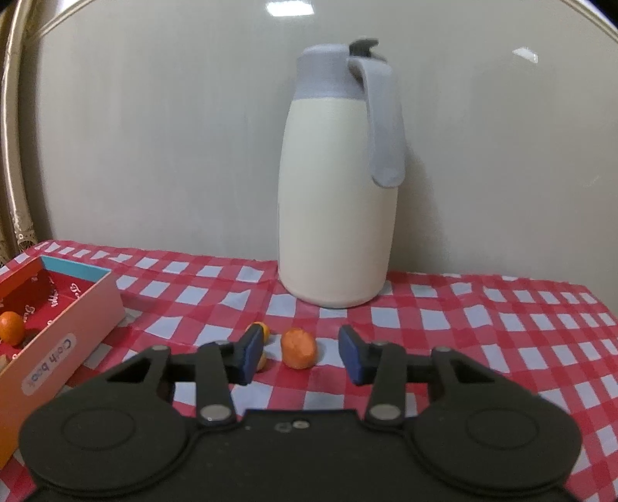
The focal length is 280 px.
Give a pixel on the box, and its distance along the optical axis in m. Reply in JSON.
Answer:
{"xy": [70, 328], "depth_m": 0.188}

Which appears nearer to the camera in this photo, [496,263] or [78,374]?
[78,374]

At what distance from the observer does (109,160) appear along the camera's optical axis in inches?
16.72

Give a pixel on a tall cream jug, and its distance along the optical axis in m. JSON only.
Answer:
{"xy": [340, 185], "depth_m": 0.247}

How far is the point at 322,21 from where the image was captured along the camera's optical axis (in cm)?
29.1

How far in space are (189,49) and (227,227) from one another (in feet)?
0.990

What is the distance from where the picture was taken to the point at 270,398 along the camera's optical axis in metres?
0.201

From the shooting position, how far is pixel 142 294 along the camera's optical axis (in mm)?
317

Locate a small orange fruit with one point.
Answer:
(265, 330)

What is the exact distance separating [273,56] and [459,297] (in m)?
0.403

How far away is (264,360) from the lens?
0.751 ft

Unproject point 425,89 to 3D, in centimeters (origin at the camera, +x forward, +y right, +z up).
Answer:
(31.1, 16.7, 23.4)

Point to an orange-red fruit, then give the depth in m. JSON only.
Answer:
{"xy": [298, 348], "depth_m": 0.226}

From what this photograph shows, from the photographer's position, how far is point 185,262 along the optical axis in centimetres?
39.4

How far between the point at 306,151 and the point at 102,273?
0.245 metres

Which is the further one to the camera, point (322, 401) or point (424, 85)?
point (424, 85)

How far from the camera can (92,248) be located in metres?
0.435

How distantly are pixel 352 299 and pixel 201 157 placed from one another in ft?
1.001

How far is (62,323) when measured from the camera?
0.179 m

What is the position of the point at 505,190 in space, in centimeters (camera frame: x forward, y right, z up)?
(34.5, 30.9, 10.8)

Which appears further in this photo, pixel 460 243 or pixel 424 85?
pixel 460 243
